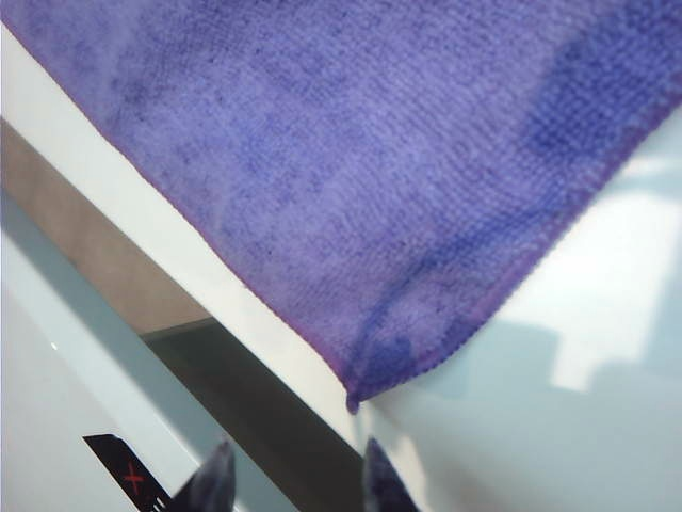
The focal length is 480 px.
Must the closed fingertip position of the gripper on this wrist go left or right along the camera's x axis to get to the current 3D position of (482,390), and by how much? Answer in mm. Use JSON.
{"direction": "right", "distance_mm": 45}

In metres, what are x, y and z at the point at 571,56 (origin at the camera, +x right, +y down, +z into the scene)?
(0.044, -0.039, 0.096)

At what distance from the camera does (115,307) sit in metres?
0.255

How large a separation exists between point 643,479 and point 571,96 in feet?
0.286

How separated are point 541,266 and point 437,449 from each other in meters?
0.062

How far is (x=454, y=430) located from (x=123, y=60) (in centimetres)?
16.6

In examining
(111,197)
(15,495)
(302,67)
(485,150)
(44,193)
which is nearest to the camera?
(485,150)

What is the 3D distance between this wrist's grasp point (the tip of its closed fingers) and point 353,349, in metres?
0.047

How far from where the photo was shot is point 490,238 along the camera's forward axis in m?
0.111

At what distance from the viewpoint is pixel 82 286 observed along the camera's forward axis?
0.879ft

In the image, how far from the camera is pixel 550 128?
10.0 cm

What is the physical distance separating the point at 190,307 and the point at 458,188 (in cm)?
12.4

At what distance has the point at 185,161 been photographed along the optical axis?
16.7 centimetres

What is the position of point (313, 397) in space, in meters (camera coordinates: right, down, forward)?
(-0.011, 0.047, 0.160)

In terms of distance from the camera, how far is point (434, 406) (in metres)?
0.137

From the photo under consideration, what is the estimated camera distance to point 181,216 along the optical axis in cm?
17.7

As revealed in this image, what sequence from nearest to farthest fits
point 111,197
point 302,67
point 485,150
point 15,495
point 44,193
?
point 485,150, point 302,67, point 111,197, point 44,193, point 15,495

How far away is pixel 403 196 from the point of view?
0.120 m

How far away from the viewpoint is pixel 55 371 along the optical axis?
26.1 centimetres

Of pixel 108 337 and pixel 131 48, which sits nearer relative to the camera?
pixel 131 48

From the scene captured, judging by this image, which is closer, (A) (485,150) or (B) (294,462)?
(A) (485,150)

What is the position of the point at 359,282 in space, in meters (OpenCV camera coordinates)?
(0.003, 0.008, 0.132)

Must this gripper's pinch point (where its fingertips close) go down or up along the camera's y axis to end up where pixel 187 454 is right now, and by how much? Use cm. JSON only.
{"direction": "down", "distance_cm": 5.1}

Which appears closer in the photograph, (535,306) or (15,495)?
(535,306)

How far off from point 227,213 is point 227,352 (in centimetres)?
5.9

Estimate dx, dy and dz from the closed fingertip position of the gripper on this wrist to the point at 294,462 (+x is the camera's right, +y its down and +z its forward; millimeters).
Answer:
(-11, 40, 86)

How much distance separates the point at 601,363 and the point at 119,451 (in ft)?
0.730
